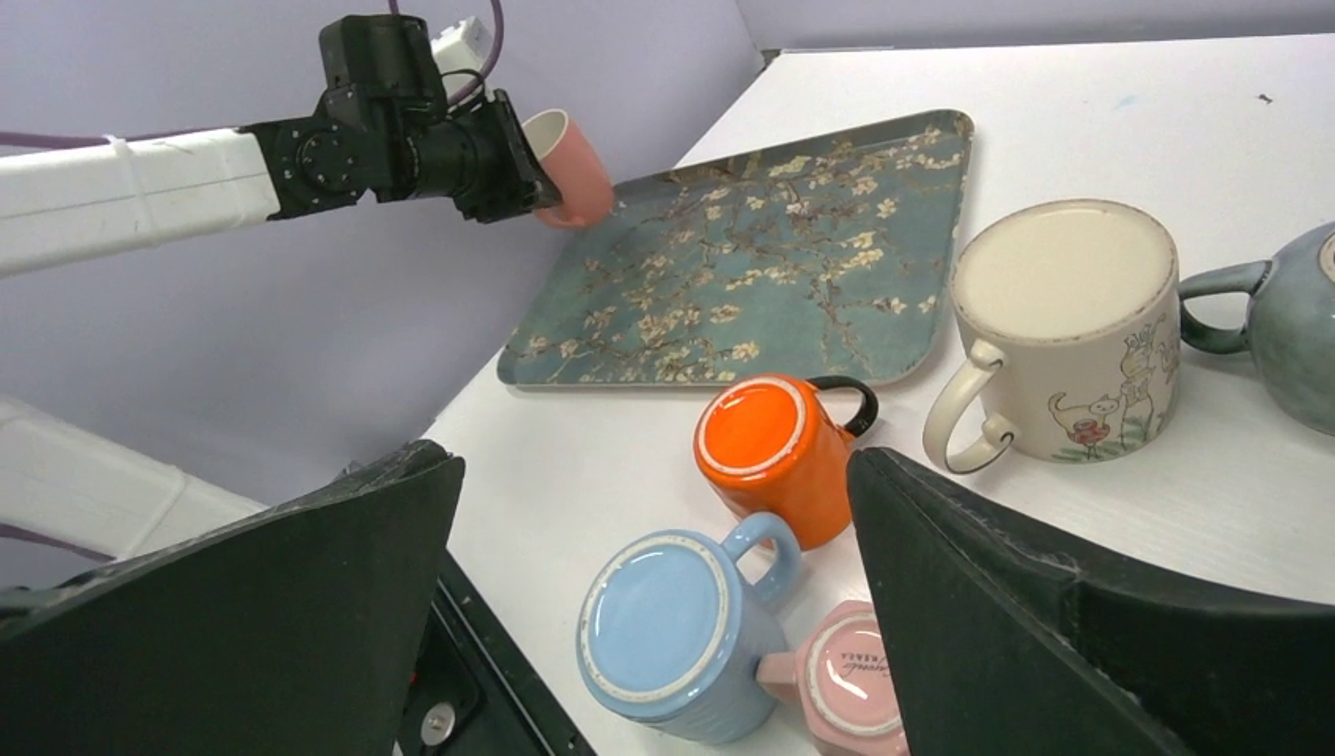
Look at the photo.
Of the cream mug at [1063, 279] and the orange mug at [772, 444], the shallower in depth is the cream mug.
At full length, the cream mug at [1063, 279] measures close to 142 mm.
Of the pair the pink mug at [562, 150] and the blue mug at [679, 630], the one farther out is the pink mug.
